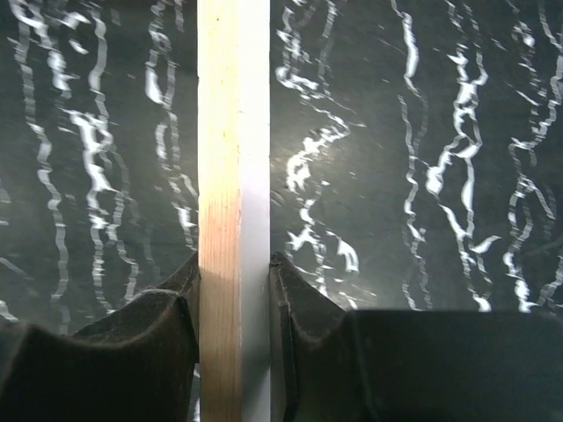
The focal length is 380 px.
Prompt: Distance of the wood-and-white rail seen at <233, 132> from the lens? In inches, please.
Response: about 4.5 in

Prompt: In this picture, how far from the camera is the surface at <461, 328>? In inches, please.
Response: about 1.3 in

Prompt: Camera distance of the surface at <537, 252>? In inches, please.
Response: about 12.2 in

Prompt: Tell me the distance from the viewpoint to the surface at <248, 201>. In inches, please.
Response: about 4.6 in

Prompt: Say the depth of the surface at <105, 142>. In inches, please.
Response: about 11.0 in

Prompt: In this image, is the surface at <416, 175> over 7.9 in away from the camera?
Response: yes

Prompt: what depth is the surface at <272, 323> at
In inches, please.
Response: about 4.5 in

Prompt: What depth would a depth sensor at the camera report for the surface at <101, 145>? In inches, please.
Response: about 10.9 in

